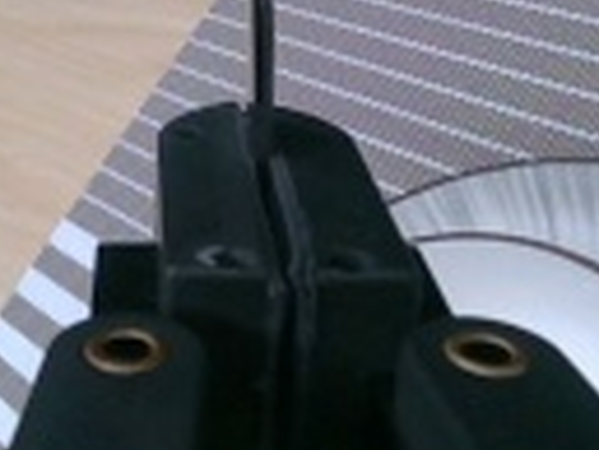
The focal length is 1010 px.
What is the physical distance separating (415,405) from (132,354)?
0.02 meters

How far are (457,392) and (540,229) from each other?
0.711ft

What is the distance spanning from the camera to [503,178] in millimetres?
278

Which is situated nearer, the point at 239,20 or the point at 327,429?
the point at 327,429

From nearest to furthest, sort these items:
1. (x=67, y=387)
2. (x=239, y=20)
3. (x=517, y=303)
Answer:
(x=67, y=387) → (x=517, y=303) → (x=239, y=20)

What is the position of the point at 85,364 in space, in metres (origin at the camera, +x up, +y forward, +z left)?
(-0.010, 0.070, 0.015)

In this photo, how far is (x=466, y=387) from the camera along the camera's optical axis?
71mm

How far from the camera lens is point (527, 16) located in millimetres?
335

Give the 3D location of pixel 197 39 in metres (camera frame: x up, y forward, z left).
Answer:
(0.074, 0.398, 0.041)

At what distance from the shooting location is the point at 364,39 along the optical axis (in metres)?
0.36

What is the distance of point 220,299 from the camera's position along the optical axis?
0.08 m

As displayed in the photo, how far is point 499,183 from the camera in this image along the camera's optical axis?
0.28 metres

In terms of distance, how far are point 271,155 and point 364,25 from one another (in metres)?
0.27

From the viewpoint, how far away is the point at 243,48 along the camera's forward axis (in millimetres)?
384

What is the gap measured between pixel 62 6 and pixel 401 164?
198 millimetres

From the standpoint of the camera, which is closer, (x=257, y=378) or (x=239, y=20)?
(x=257, y=378)

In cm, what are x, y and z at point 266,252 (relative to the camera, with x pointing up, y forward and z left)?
(-0.2, 8.4, 0.3)

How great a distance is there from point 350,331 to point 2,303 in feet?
1.06

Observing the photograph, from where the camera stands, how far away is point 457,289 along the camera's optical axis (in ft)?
0.75

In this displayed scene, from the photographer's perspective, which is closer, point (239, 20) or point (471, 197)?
point (471, 197)

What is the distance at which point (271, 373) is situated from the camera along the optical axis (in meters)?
0.08

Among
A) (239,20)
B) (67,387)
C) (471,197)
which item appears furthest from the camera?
(239,20)
